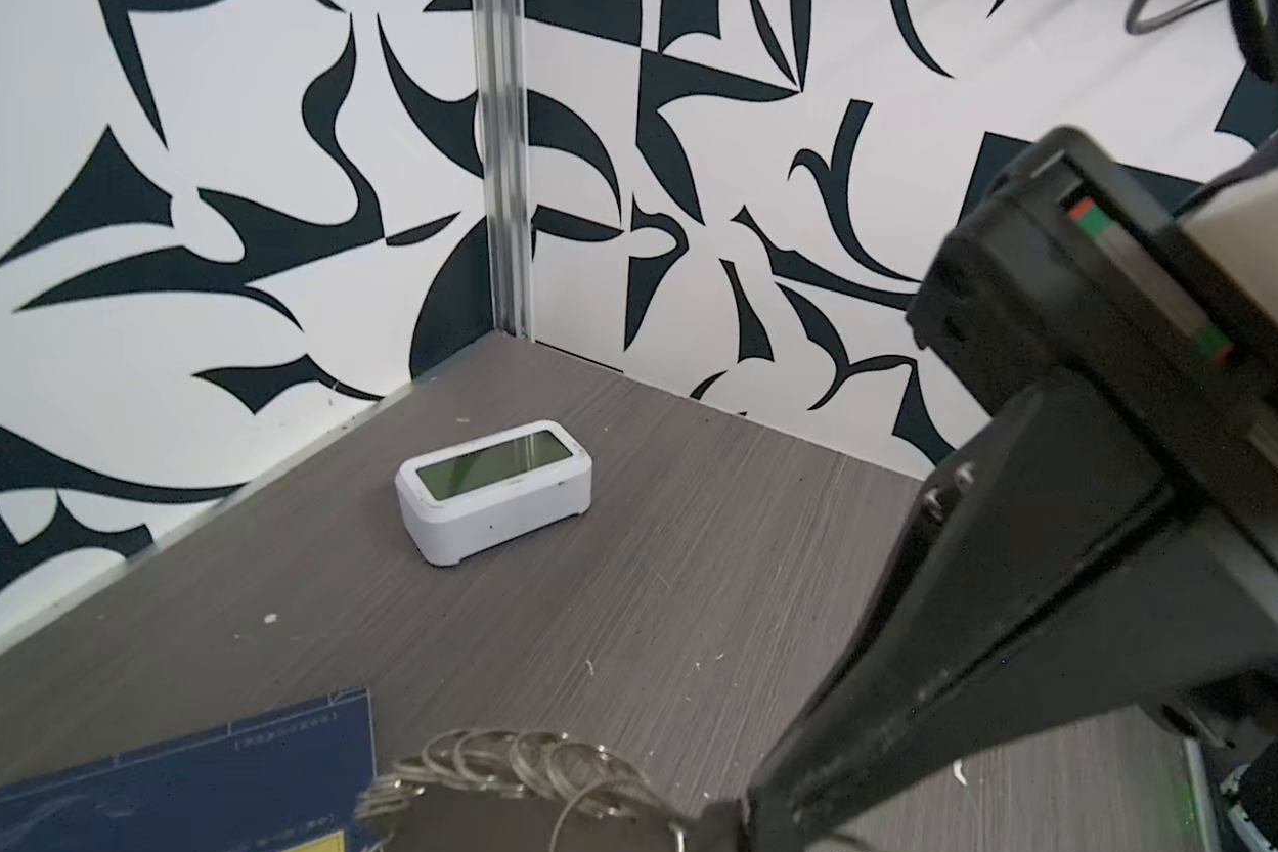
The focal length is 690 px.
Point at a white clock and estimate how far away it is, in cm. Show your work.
Location: (493, 490)
Endpoints: (403, 523), (585, 449)
Apparent span = √((585 − 403)² + (523 − 449)²) = 196 px
Actual span ≈ 14.2 cm
Distance from the camera = focal length × actual span ÷ apparent span = 690 × 14.2 ÷ 196 = 50.0 cm
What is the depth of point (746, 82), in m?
0.629
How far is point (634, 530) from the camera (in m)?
0.567
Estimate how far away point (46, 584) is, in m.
0.450
